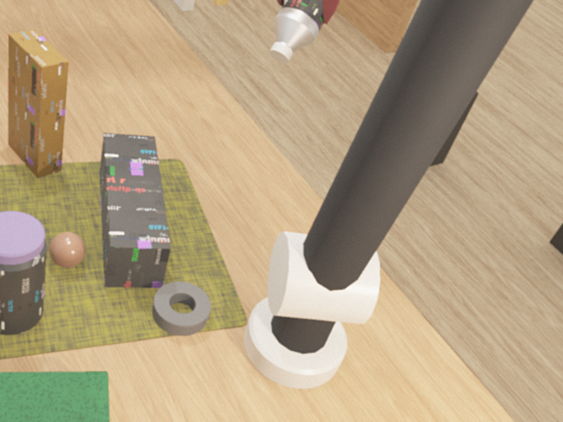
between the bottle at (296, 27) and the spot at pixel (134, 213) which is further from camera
bottle at (296, 27)
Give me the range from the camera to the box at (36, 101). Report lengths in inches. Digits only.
34.9
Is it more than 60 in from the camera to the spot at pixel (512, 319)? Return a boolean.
True
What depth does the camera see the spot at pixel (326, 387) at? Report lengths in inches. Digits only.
32.7
